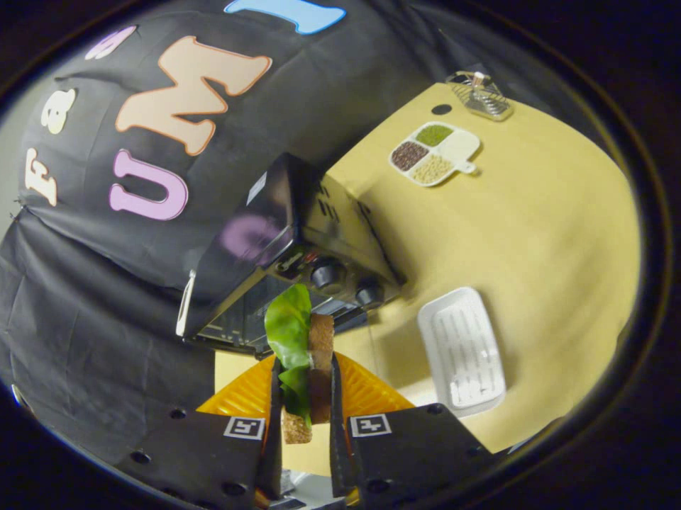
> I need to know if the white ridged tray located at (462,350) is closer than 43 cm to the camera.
yes
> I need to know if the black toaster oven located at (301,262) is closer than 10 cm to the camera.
no
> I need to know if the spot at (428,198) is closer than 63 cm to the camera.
yes
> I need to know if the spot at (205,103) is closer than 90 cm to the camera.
yes
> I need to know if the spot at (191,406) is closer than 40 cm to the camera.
no
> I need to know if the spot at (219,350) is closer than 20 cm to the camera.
no
